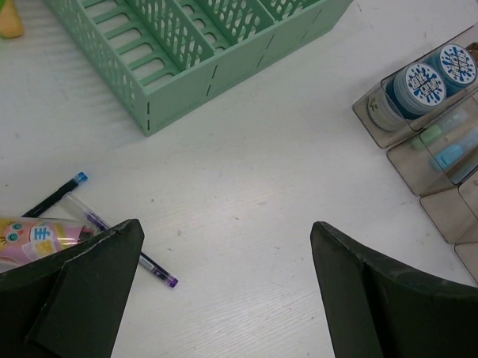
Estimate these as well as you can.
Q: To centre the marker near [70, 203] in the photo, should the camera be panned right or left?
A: Left.
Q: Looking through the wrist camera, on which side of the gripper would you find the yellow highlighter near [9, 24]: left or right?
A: Left.
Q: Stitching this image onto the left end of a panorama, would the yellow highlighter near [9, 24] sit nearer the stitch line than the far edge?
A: No.
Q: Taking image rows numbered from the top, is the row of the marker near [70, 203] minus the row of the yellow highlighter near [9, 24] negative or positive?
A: Positive.
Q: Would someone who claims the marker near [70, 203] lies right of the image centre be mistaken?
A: Yes.
